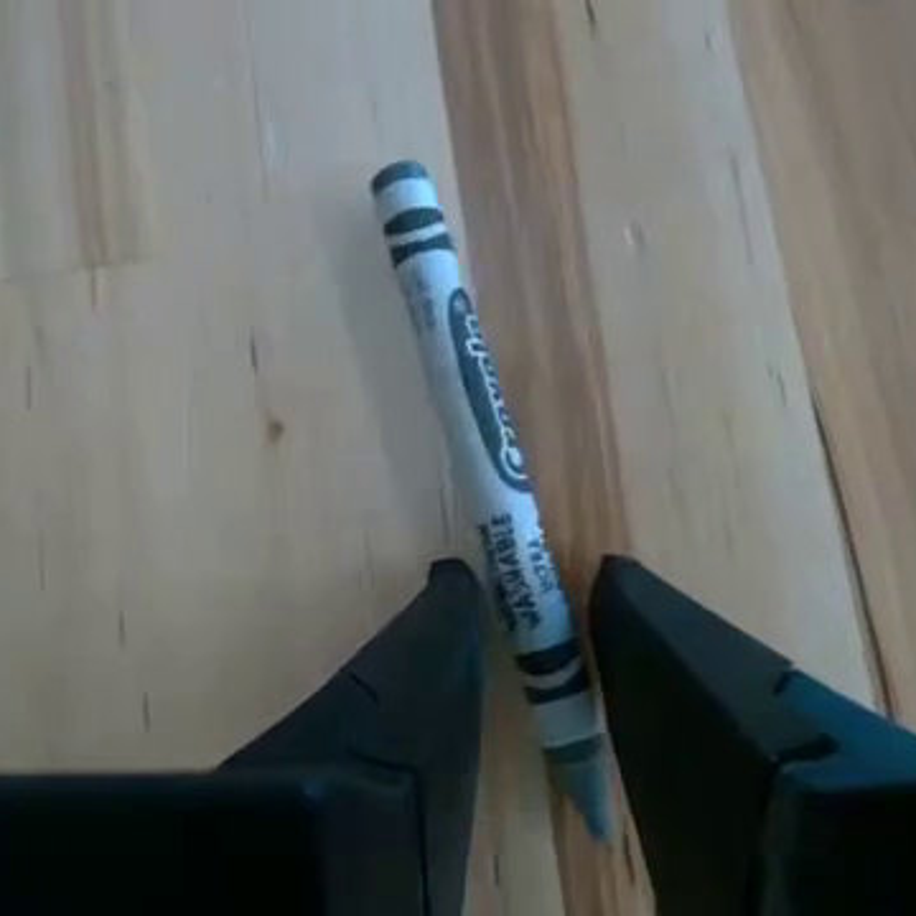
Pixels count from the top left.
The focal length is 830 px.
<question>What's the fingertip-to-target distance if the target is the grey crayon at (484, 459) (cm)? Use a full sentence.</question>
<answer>Measured from the fingertips, the grey crayon at (484, 459) is 2.1cm away.</answer>
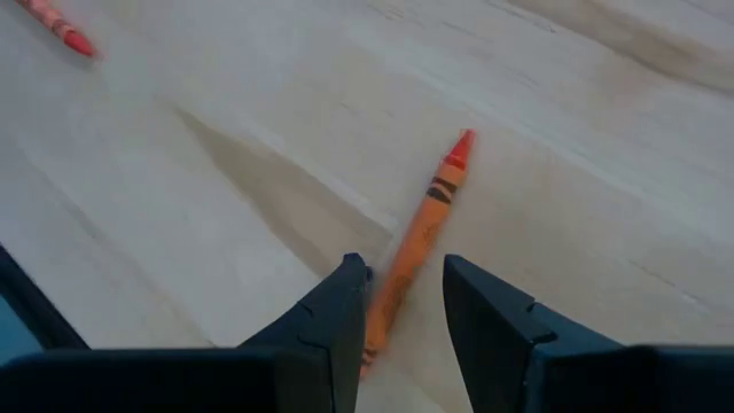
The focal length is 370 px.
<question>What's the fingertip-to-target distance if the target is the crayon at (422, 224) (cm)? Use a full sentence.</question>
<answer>Measured from the fingertips, the crayon at (422, 224) is 2.1cm away.</answer>
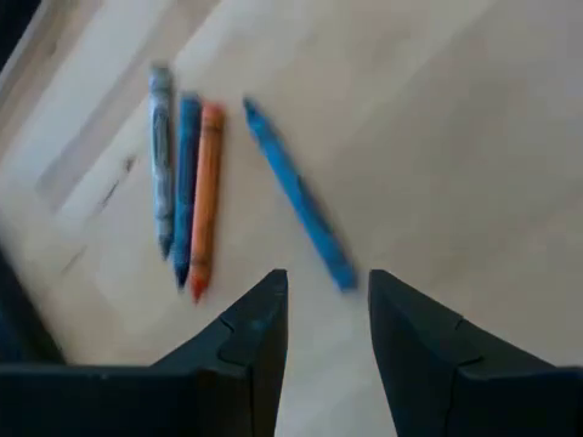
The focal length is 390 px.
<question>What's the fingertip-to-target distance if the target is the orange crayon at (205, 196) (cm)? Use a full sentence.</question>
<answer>Measured from the fingertips, the orange crayon at (205, 196) is 9.1cm away.</answer>
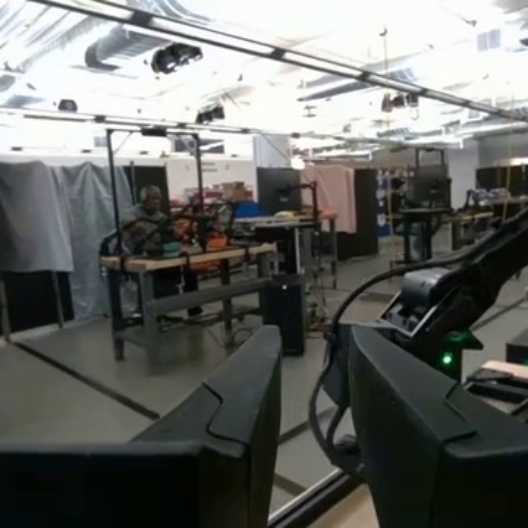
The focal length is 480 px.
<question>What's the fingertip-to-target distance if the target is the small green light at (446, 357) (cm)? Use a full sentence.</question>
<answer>Measured from the fingertips, the small green light at (446, 357) is 37.8cm away.</answer>
